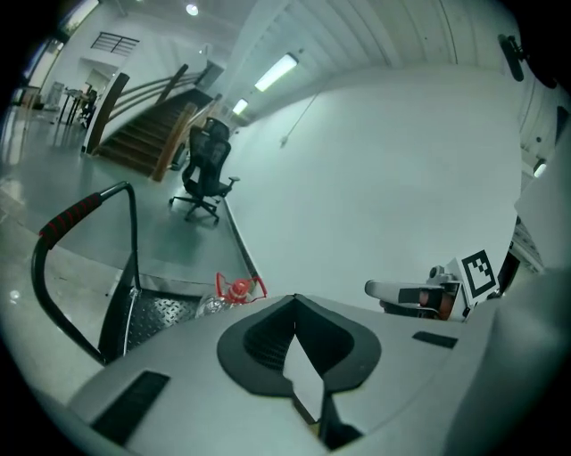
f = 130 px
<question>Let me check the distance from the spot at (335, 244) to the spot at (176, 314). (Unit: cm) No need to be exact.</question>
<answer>101</answer>
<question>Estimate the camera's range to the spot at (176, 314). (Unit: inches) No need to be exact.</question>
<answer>22</answer>
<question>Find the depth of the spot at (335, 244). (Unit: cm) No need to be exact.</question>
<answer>71</answer>
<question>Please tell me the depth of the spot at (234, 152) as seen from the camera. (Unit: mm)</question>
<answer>3077</answer>
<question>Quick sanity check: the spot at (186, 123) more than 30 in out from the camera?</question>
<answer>yep</answer>
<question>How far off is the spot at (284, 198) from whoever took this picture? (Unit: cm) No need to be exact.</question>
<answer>115</answer>
